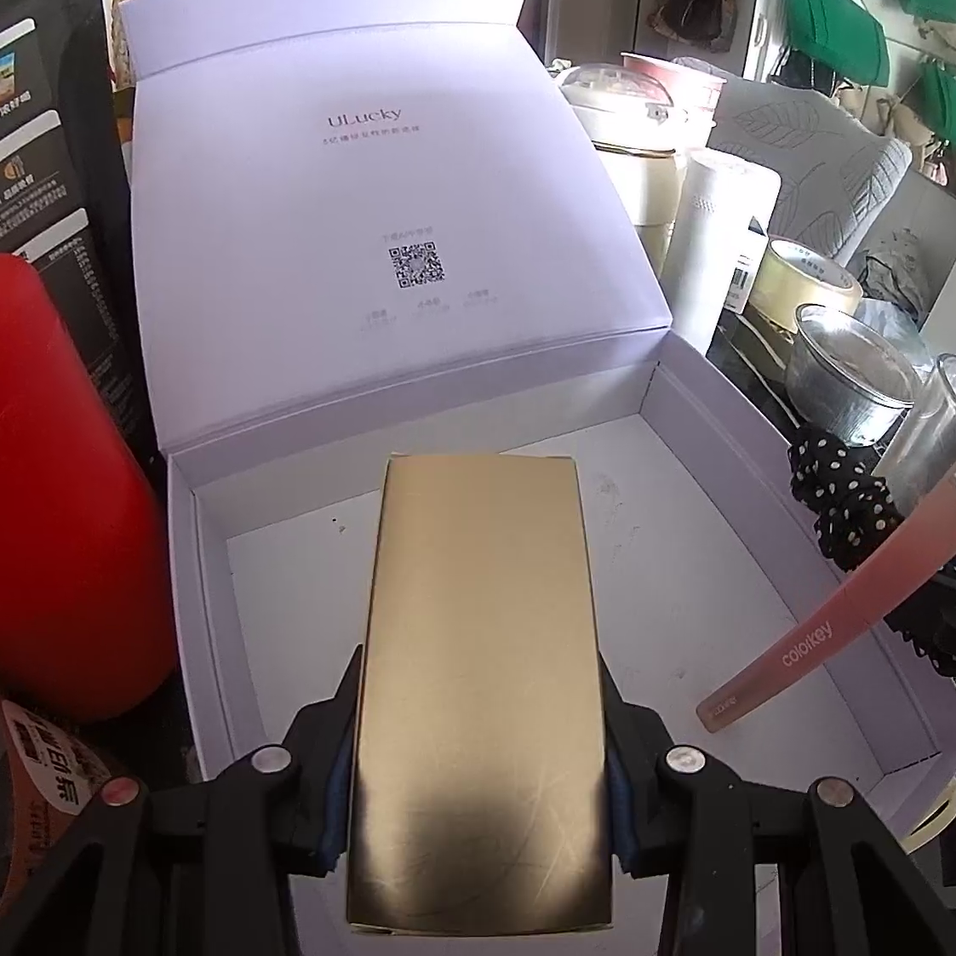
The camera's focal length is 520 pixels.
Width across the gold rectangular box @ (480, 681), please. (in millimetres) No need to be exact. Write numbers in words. Forty-four millimetres.
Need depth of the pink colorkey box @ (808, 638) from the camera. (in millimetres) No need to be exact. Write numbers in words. One hundred eleven millimetres.
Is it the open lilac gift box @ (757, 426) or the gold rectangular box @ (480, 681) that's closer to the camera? The gold rectangular box.
